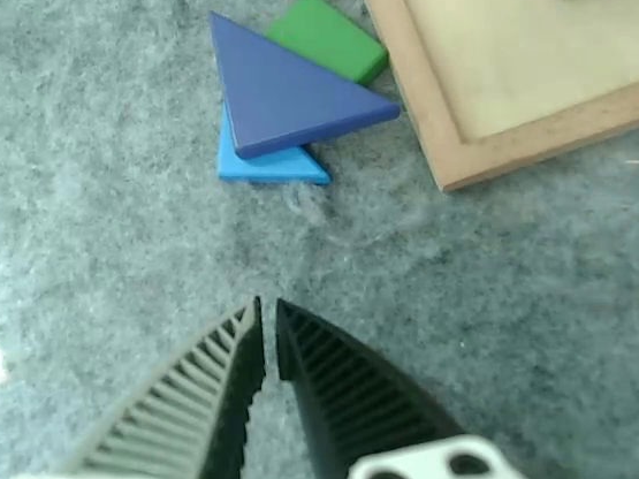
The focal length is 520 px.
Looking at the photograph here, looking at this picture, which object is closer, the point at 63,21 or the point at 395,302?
the point at 395,302

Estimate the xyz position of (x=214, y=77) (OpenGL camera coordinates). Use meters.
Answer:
(-0.034, 0.052, -0.167)

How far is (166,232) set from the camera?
16.1 cm

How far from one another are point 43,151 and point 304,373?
12.5 centimetres

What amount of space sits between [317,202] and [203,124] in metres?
0.05

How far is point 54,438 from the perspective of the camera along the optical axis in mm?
156

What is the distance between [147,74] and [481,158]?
11.0 cm

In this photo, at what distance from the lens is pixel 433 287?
0.477 ft

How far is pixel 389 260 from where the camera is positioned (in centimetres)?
14.7

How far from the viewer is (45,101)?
0.18 m

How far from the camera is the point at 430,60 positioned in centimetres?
15.3

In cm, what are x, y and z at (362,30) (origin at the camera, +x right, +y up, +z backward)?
(1.3, 6.2, -15.4)

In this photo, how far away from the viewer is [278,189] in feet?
0.52

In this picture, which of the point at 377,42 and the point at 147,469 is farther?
the point at 377,42

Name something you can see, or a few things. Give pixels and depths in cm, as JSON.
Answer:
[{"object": "dark blue triangle", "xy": [288, 100], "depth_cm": 14.1}, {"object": "tray", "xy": [443, 128], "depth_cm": 14.6}]

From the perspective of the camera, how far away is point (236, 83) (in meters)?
0.14

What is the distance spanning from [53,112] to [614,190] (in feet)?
0.57

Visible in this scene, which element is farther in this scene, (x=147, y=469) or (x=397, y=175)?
(x=397, y=175)
